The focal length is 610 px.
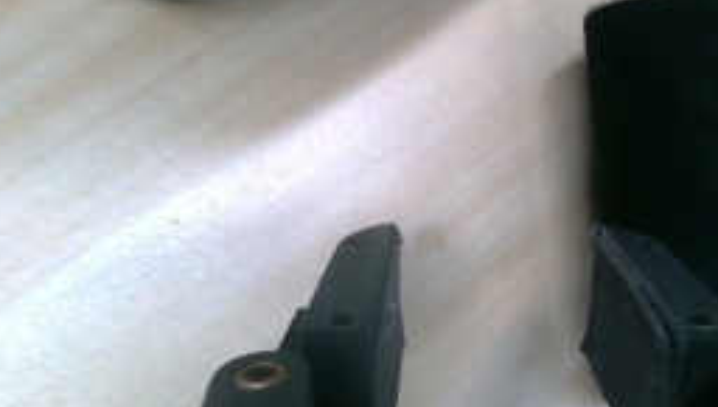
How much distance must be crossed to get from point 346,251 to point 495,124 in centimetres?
6.4

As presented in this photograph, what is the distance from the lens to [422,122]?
0.450ft

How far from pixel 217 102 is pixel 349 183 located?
0.102 ft

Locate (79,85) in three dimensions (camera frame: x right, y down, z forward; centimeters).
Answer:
(-5.3, -2.2, 12.6)

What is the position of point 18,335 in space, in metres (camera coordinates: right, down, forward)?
(-0.059, 0.023, 0.114)

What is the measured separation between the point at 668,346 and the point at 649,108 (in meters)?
0.07

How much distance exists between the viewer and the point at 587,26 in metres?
0.13

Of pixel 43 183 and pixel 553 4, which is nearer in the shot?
pixel 43 183

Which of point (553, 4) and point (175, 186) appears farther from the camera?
point (553, 4)

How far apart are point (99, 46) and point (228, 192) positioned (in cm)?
3.8

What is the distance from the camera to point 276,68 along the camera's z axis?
5.27 inches

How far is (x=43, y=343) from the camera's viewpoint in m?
0.12

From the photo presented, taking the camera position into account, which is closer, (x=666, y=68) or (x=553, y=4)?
(x=666, y=68)

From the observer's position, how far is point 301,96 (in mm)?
133

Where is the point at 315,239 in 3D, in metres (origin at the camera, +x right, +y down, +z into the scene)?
(-0.008, 0.008, 0.127)

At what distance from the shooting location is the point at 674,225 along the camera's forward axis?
104 mm

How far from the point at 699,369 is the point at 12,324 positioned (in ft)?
0.36

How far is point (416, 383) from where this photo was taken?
0.12 meters

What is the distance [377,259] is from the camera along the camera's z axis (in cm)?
8.8

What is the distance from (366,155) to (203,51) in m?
0.04

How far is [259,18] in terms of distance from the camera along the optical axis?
0.14m
